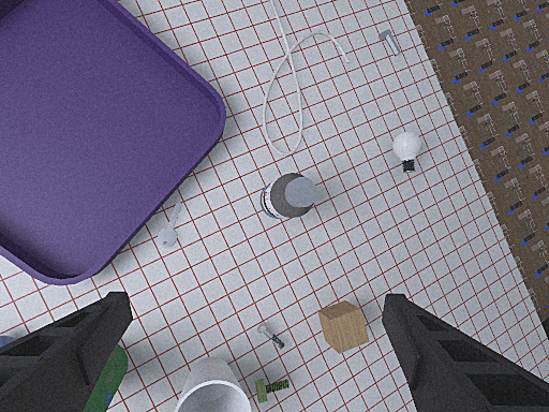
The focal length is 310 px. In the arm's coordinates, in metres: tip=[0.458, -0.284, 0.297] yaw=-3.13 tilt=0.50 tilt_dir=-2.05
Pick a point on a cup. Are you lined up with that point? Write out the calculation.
Cup: pixel (212, 393)
Spot straight below the gripper: (218, 251)
Gap right in the picture ≈ -0.005 m
Gap up in the picture ≈ -0.167 m
Picture right, in the arm's axes = (cos(yaw), sin(yaw)) = (cos(-3.13), sin(-3.13)) = (-1.000, -0.012)
Picture up, in the arm's axes = (-sin(yaw), cos(yaw)) = (0.012, -1.000)
Move = gap right · picture right + gap up · picture up = -0.005 · (-1.000, -0.012) + (-0.167) · (0.012, -1.000) = (0.003, 0.167) m
Goal = tip + move = (0.458, -0.284) + (0.003, 0.167) = (0.461, -0.117) m
Length of the move = √(0.003² + 0.167²) = 0.167 m
Lined up (within 0.02 m)? 0.167 ≥ 0.02, so no
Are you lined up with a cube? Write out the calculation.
Cube: pixel (343, 326)
Spot straight below the gripper: (218, 251)
Gap right in the picture ≈ 0.146 m
Gap up in the picture ≈ -0.089 m
Picture right, in the arm's axes = (cos(yaw), sin(yaw)) = (cos(-3.13), sin(-3.13)) = (-1.000, -0.012)
Picture up, in the arm's axes = (-sin(yaw), cos(yaw)) = (0.012, -1.000)
Move = gap right · picture right + gap up · picture up = 0.146 · (-1.000, -0.012) + (-0.089) · (0.012, -1.000) = (-0.147, 0.087) m
Goal = tip + move = (0.458, -0.284) + (-0.147, 0.087) = (0.311, -0.197) m
Length of the move = √((-0.147)² + 0.087²) = 0.171 m
Lined up (within 0.02 m)? 0.171 ≥ 0.02, so no
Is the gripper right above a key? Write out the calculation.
Key: pixel (169, 231)
Spot straight below the gripper: (218, 251)
Gap right in the picture ≈ -0.058 m
Gap up in the picture ≈ 0.025 m
Picture right, in the arm's axes = (cos(yaw), sin(yaw)) = (cos(-3.13), sin(-3.13)) = (-1.000, -0.012)
Picture up, in the arm's axes = (-sin(yaw), cos(yaw)) = (0.012, -1.000)
Move = gap right · picture right + gap up · picture up = -0.058 · (-1.000, -0.012) + 0.025 · (0.012, -1.000) = (0.058, -0.024) m
Goal = tip + move = (0.458, -0.284) + (0.058, -0.024) = (0.516, -0.308) m
Length of the move = √(0.058² + (-0.024)²) = 0.063 m
Lined up (within 0.02 m)? 0.063 ≥ 0.02, so no
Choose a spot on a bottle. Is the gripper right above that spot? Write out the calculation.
Bottle: pixel (288, 196)
Spot straight below the gripper: (218, 251)
Gap right in the picture ≈ 0.061 m
Gap up in the picture ≈ 0.060 m
Picture right, in the arm's axes = (cos(yaw), sin(yaw)) = (cos(-3.13), sin(-3.13)) = (-1.000, -0.012)
Picture up, in the arm's axes = (-sin(yaw), cos(yaw)) = (0.012, -1.000)
Move = gap right · picture right + gap up · picture up = 0.061 · (-1.000, -0.012) + 0.060 · (0.012, -1.000) = (-0.060, -0.061) m
Goal = tip + move = (0.458, -0.284) + (-0.060, -0.061) = (0.398, -0.345) m
Length of the move = √((-0.060)² + (-0.061)²) = 0.086 m
Lined up (within 0.02 m)? 0.086 ≥ 0.02, so no
